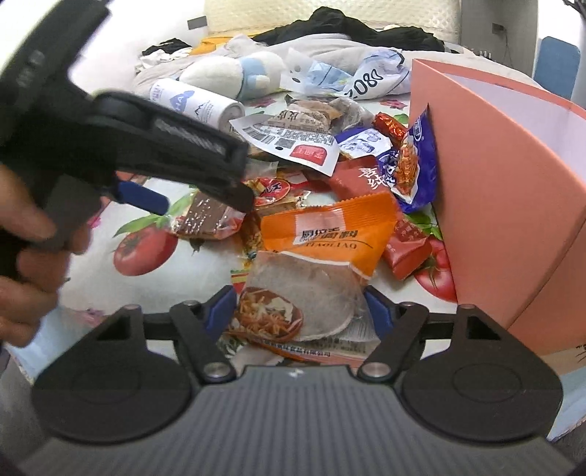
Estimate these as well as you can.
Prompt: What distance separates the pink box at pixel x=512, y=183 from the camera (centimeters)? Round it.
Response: 10

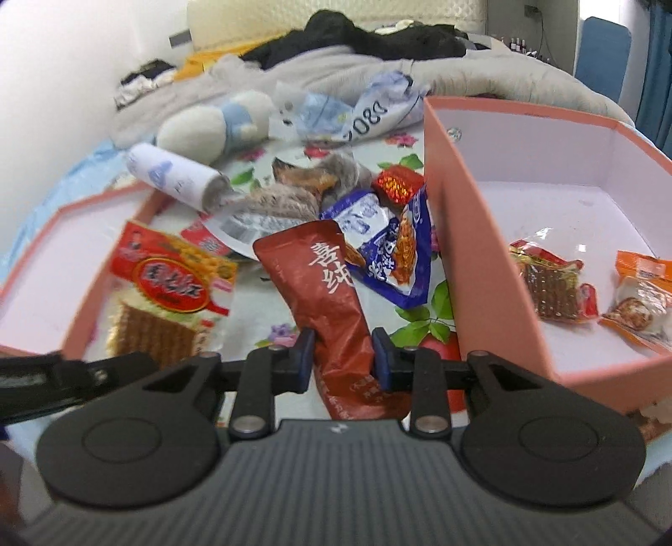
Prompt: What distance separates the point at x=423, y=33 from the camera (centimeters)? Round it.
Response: 69

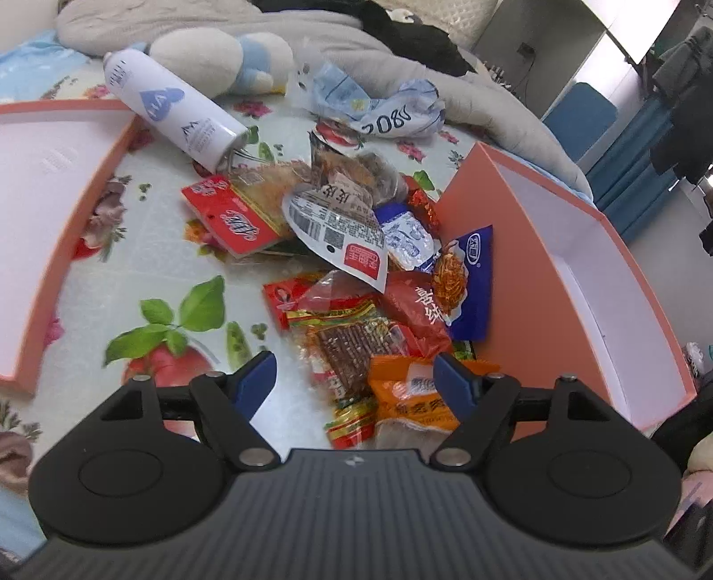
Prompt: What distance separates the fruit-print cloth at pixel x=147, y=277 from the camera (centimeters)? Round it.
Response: 23

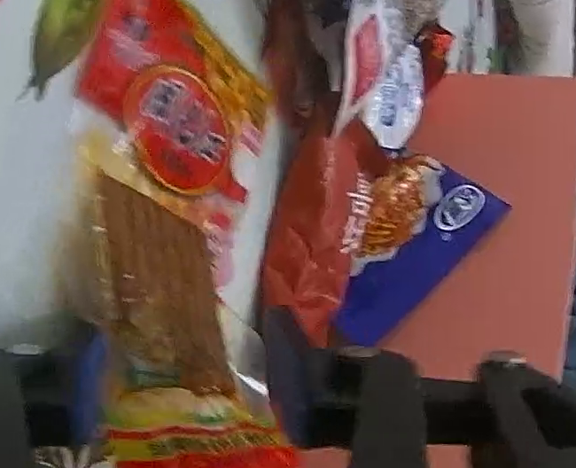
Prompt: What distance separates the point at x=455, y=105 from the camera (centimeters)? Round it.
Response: 41

